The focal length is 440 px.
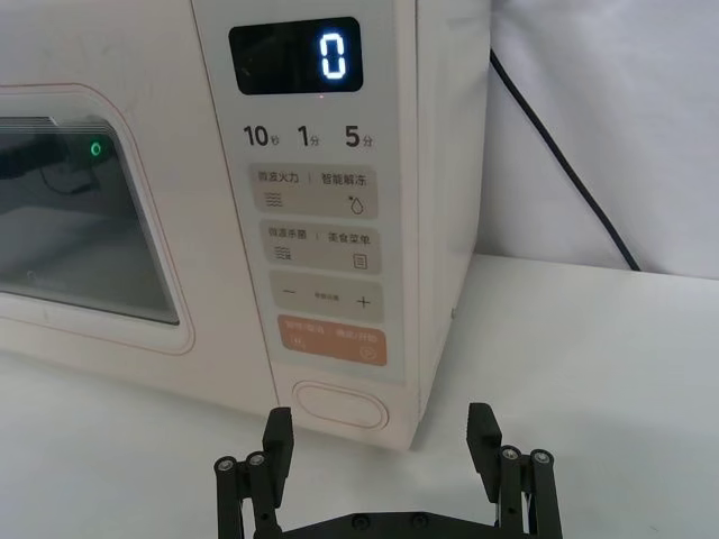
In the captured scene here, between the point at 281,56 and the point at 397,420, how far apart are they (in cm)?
18.5

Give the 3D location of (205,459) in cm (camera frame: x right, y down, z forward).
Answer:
(-9.9, 11.5, 27.6)

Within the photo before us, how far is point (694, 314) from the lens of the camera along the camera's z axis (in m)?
0.370

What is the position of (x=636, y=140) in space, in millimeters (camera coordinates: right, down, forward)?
(239, -119, 383)

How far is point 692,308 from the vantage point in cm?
37.8

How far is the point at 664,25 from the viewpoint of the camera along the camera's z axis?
0.335 meters

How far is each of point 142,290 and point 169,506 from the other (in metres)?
0.127

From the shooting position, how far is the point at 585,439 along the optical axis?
0.887 ft

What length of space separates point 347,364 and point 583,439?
159mm

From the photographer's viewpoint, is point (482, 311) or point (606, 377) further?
point (482, 311)

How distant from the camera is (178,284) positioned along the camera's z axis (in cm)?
24.9

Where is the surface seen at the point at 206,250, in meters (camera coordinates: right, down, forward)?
(-0.081, -0.013, 0.227)

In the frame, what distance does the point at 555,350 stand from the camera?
0.343 meters

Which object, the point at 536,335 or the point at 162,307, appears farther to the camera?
the point at 536,335

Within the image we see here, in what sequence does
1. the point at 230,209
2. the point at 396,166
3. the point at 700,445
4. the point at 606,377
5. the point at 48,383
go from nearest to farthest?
the point at 396,166, the point at 230,209, the point at 700,445, the point at 606,377, the point at 48,383

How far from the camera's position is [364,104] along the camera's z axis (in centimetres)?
16.3

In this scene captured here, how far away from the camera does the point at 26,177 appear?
0.840 ft

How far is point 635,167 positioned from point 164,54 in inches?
15.38

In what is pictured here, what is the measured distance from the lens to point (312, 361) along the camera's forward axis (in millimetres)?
239

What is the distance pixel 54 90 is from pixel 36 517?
0.232 m

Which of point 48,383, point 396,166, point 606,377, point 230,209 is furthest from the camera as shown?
point 48,383

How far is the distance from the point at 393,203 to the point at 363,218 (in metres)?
0.015

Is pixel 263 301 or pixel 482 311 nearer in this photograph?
pixel 263 301
